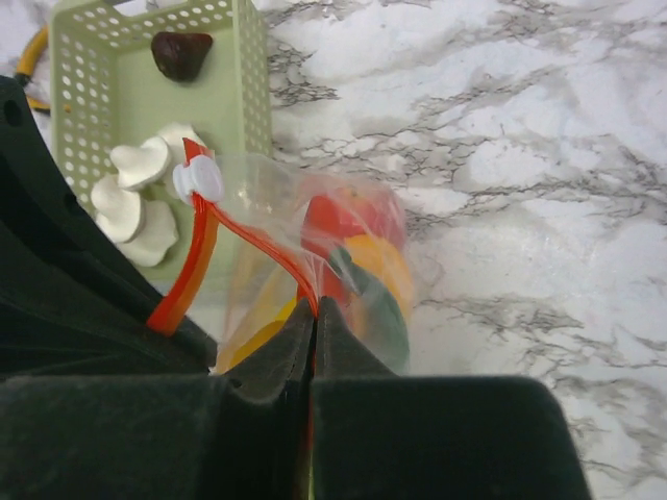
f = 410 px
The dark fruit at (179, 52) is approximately 0.05 m in width.
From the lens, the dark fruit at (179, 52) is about 0.41 m away.
